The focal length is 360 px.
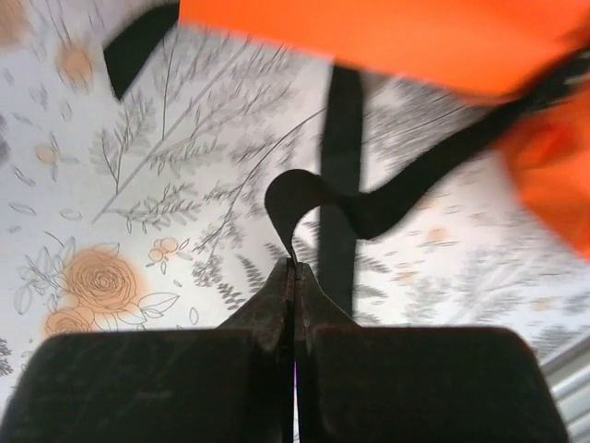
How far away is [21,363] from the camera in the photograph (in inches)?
9.08

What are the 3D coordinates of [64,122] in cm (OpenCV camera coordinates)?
(-11.4, -5.0, 18.0)

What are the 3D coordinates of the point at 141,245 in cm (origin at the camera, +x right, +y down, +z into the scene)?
(-8.6, 1.3, 20.6)

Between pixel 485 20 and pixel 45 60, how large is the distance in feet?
0.617

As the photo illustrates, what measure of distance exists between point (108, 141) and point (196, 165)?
1.81 inches

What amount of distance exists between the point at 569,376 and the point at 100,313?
33.4cm

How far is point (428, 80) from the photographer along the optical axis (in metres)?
0.124

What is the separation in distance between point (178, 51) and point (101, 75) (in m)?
0.039

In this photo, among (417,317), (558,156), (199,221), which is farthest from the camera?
(417,317)

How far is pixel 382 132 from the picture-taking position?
192 millimetres

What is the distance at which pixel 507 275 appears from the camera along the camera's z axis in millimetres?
231

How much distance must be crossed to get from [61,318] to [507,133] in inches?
10.41

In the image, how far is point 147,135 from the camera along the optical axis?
185mm

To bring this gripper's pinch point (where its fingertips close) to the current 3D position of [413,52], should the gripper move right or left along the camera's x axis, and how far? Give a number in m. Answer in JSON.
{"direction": "right", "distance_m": 0.038}

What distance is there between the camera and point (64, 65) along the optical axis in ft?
0.560

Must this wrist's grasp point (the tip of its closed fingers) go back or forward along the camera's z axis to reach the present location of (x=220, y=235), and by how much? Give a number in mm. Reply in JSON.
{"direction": "forward", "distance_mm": 58}

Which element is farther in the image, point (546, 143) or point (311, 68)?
point (311, 68)

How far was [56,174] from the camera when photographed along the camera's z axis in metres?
0.189

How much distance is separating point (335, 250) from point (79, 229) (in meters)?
0.146

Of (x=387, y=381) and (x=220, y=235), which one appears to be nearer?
(x=387, y=381)

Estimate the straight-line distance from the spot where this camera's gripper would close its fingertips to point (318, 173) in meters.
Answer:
0.068

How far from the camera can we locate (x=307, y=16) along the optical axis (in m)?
0.106

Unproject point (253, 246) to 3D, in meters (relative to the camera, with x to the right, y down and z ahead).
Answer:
(-0.022, 0.014, 0.211)

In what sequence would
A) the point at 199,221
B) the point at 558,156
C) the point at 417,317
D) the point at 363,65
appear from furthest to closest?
the point at 417,317
the point at 199,221
the point at 558,156
the point at 363,65

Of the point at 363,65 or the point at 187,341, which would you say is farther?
the point at 363,65

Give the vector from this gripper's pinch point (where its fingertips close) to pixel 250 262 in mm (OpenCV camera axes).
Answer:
(-26, 5, 66)

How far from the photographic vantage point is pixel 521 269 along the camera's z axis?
0.753ft
